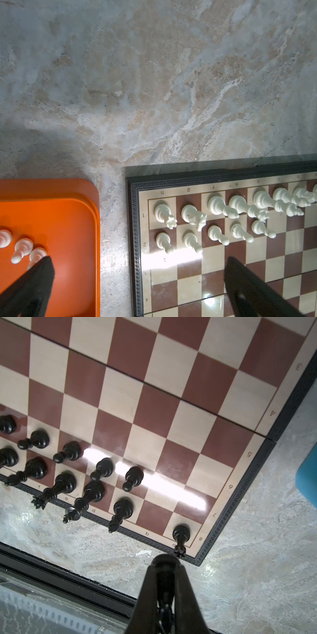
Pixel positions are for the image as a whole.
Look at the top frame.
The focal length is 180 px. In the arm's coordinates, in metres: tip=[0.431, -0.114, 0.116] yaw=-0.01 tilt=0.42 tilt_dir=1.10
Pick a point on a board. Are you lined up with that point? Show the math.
Board: at (300, 257)
Going straight down, the gripper lands at: (118, 202)
Error right in the picture ≈ 0.250 m
Error up in the picture ≈ -0.087 m
Picture right, in the arm's axes = (cos(yaw), sin(yaw)) = (cos(-0.01), sin(-0.01)) = (1.000, -0.010)
Picture up, in the arm's axes = (-sin(yaw), cos(yaw)) = (0.010, 1.000)
Move = error right · picture right + error up · picture up = 0.250 · (1.000, -0.010) + (-0.087) · (0.010, 1.000) = (0.249, -0.089) m
Goal = tip + move = (0.431, -0.114) + (0.249, -0.089) = (0.680, -0.203) m
Distance to move = √(0.249² + (-0.089)²) = 0.264 m
Lined up (within 0.02 m)? 0.264 ≥ 0.02, so no
